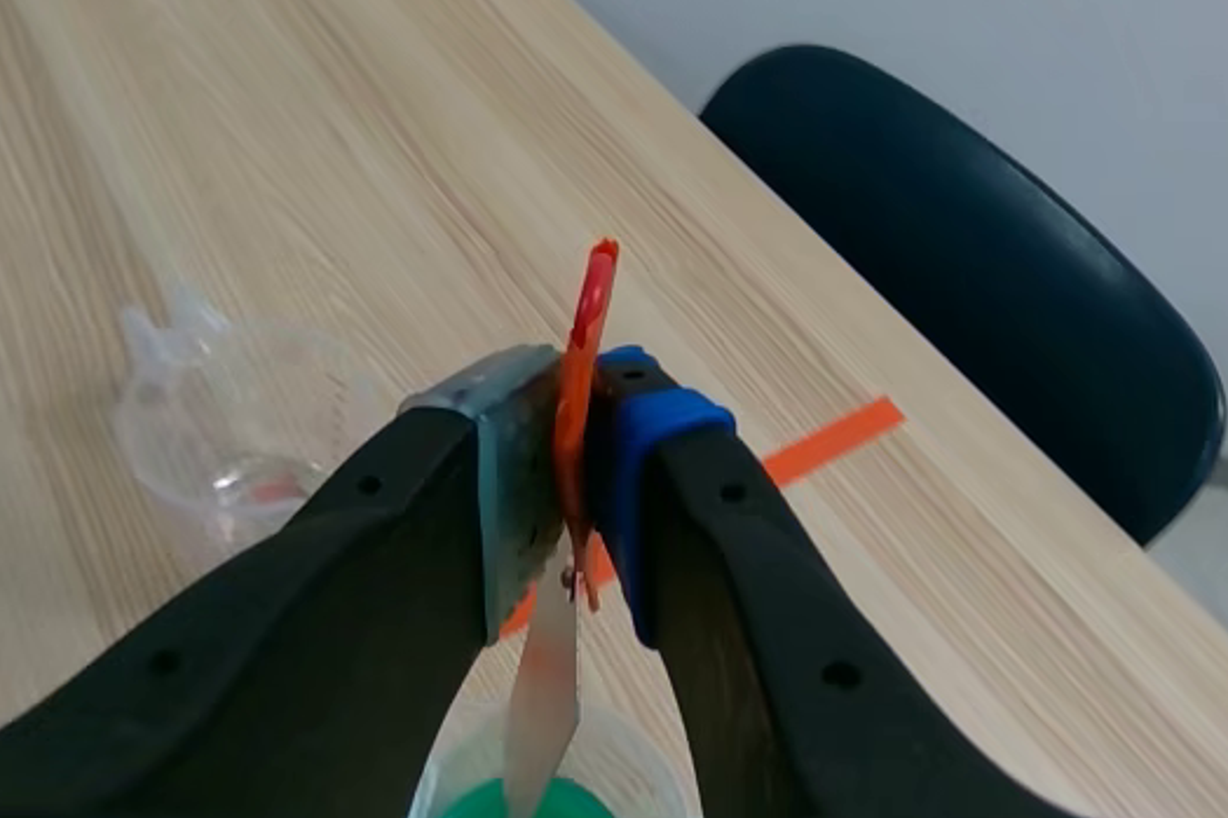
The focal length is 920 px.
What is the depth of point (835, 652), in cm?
6.7
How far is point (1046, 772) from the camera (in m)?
0.42
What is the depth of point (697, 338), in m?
0.55
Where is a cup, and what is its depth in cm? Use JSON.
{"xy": [235, 418], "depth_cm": 41.0}
